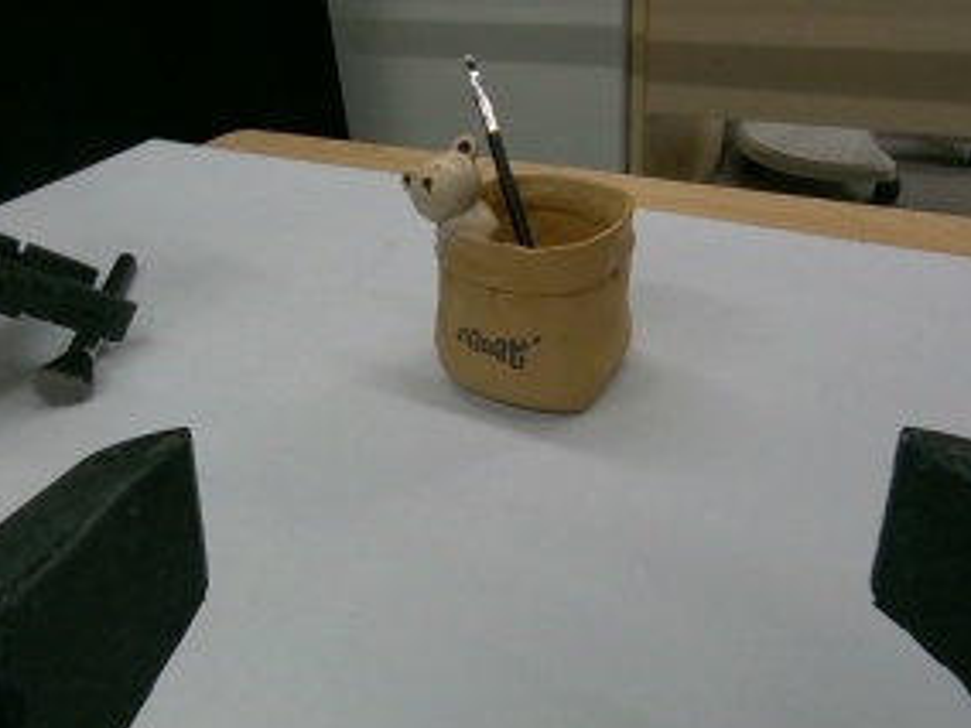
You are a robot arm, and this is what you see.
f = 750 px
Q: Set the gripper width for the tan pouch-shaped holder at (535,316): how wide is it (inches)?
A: 3.0 inches.
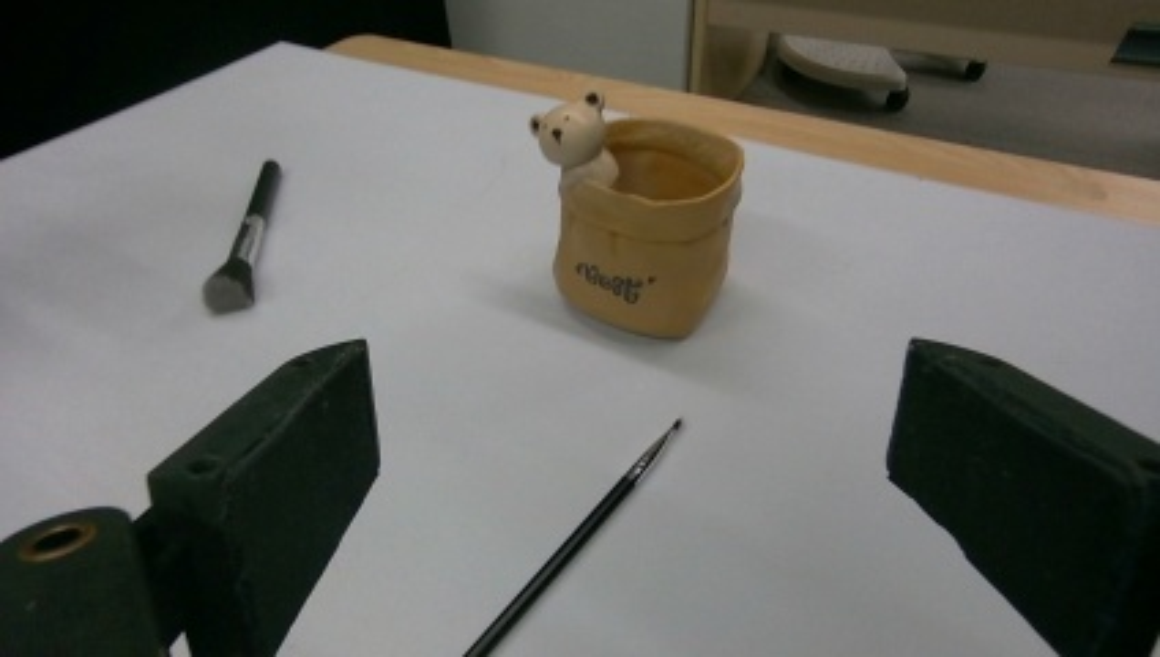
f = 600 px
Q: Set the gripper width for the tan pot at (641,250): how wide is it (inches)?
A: 2.8 inches.
